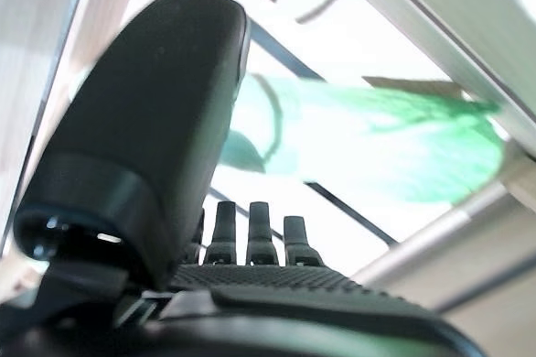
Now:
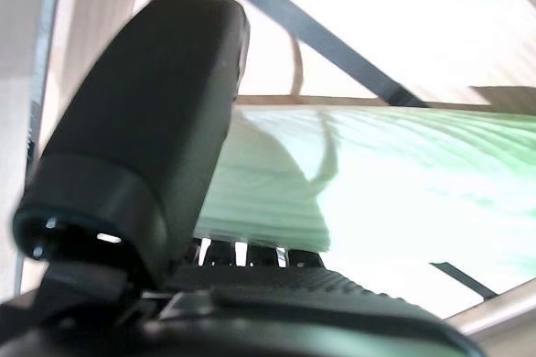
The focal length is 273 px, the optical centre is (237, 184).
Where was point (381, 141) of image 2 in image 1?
[289, 87]
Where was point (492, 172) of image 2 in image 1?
[363, 113]
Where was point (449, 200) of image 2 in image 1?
[335, 132]
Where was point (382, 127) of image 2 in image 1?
[290, 78]
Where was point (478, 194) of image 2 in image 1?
[354, 129]
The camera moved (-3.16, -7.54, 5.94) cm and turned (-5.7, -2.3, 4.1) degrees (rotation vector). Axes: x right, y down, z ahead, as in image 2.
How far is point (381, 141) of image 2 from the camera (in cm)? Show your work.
In image 1: (289, 87)
Lens distortion: small
Without the rotation = (289, 87) rotated by (5.7, 2.3, -4.1) degrees = (294, 50)
Shift in y = 50 - 141 = -91 px
Pixels from centre = 50 - 184 = -134 px
Depth = (focal length * move down - pixels from centre * move ahead) / shift = (273 * (-7.54) - (-134) * 5.94) / (-91) = (-2058.42 - (-795.96)) / (-91) = -1262.46 / (-91) = 13.9 cm
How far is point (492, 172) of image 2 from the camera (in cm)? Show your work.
In image 1: (363, 113)
Lens distortion: small
Without the rotation = (363, 113) rotated by (5.7, 2.3, -4.1) degrees = (374, 72)
Shift in x = 374 - 492 = -118 px
Pixels from centre = 374 - 237 = 137 px
Depth = (focal length * move right - pixels from centre * move ahead) / shift = (273 * (-3.16) - 137 * 5.94) / (-118) = (-862.68 - 813.78) / (-118) = -1676.46 / (-118) = 14.2 cm
